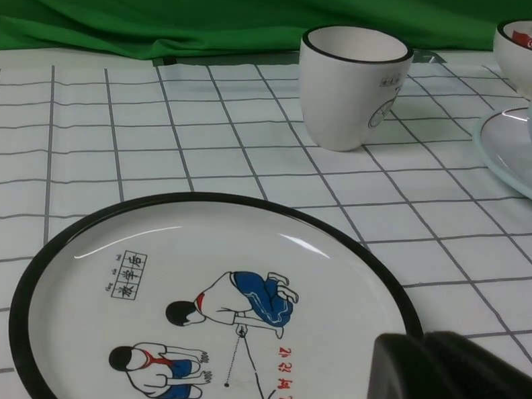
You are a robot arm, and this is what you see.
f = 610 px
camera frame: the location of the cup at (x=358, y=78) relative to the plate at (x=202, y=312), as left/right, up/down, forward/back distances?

right by 4.3 inches, then up by 5.7 inches, then forward by 4.1 inches

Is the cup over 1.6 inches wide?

yep

